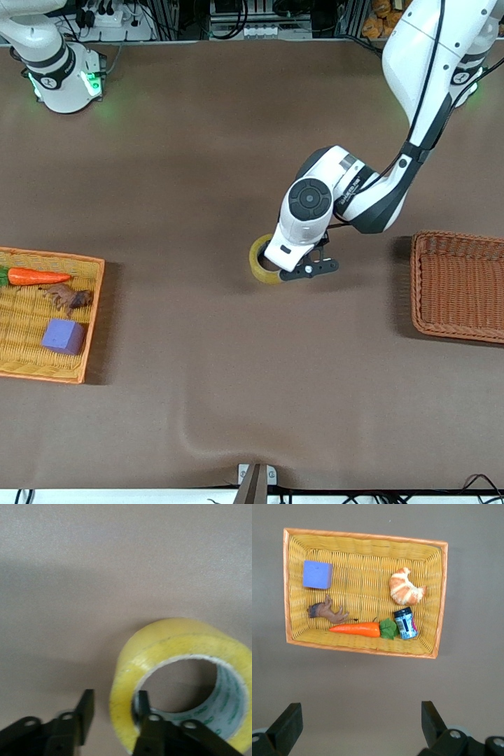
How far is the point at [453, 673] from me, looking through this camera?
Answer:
about 23.0 in
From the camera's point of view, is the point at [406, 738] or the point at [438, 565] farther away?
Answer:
the point at [406, 738]
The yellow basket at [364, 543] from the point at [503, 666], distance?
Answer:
about 20.0 in
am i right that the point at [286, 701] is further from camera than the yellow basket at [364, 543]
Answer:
yes
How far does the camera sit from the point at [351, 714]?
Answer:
about 24.3 in
